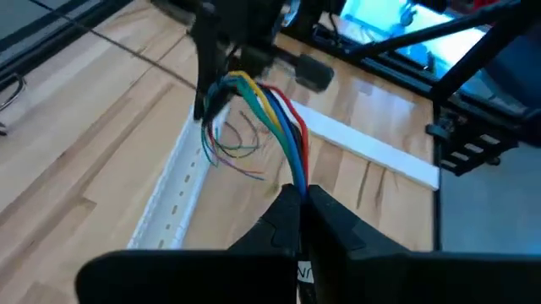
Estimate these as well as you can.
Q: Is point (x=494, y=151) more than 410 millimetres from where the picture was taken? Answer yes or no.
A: yes
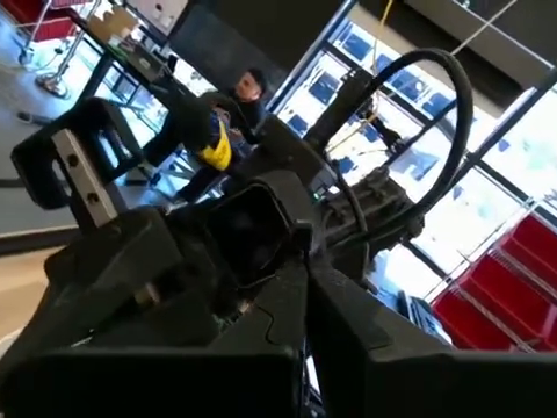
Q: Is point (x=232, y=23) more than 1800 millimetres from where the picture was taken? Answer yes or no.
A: yes
